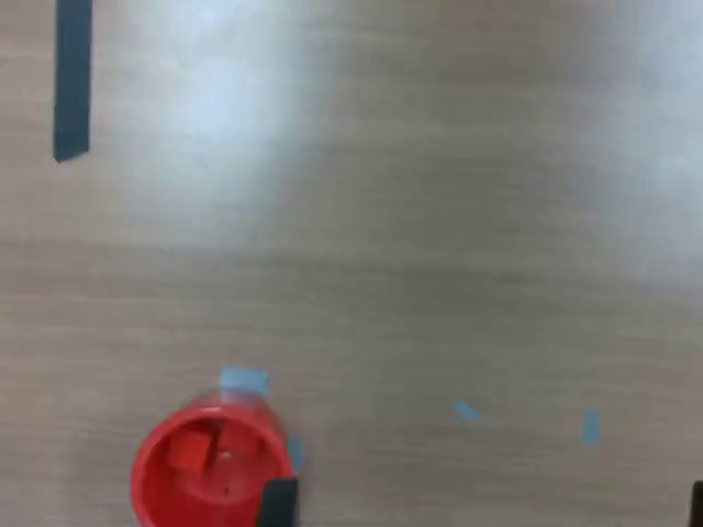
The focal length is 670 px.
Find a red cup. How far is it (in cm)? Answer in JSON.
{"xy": [203, 467], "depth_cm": 45.4}
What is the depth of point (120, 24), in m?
0.45
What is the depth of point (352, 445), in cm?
48.2
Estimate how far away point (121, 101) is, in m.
0.45
